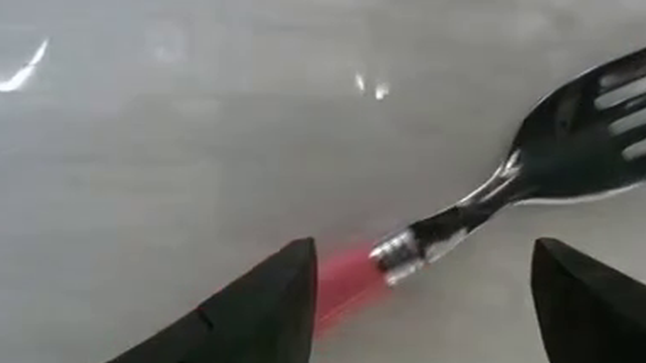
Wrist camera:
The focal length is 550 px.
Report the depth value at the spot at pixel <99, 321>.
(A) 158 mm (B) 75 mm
(A)
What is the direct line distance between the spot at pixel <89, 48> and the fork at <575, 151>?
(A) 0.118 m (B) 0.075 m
(A)
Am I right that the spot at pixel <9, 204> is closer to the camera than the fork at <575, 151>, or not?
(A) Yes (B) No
(B)
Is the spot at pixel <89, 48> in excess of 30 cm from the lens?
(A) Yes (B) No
(B)
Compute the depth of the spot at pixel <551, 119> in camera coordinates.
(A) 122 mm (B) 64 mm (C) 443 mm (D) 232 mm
(A)
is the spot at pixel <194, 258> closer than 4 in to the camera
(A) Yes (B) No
(B)
